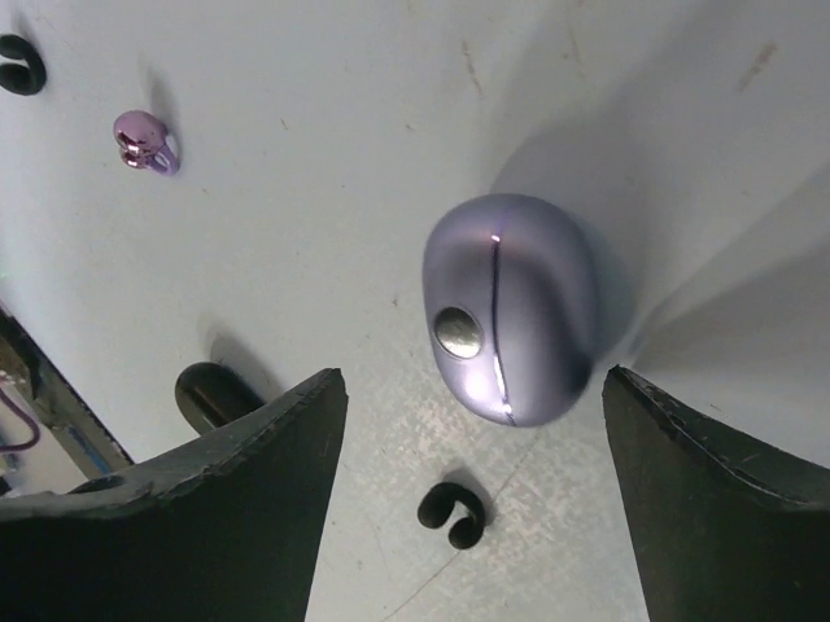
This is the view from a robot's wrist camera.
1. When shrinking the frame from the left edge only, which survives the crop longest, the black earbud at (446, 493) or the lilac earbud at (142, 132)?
the black earbud
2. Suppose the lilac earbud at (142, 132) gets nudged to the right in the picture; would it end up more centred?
yes
